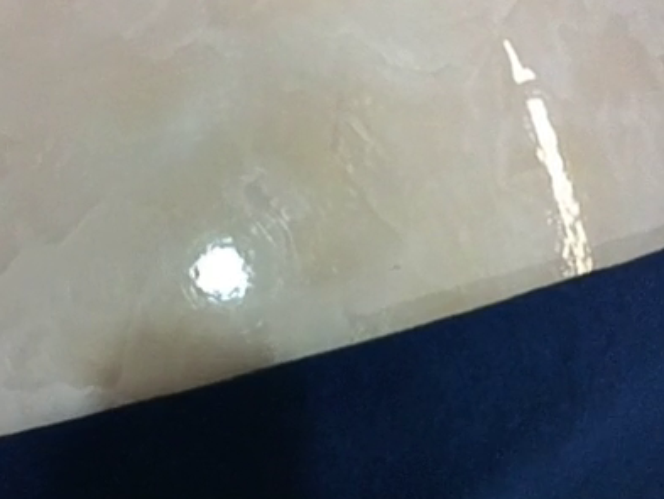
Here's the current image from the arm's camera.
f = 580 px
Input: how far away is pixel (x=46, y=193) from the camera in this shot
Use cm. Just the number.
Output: 10.1
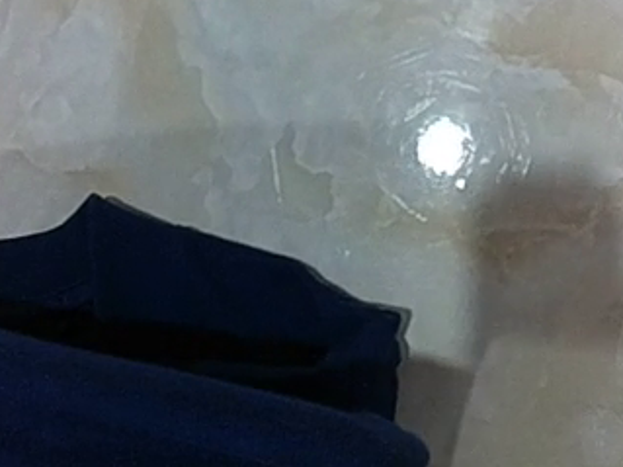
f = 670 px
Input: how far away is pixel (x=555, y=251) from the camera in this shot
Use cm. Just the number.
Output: 15.5
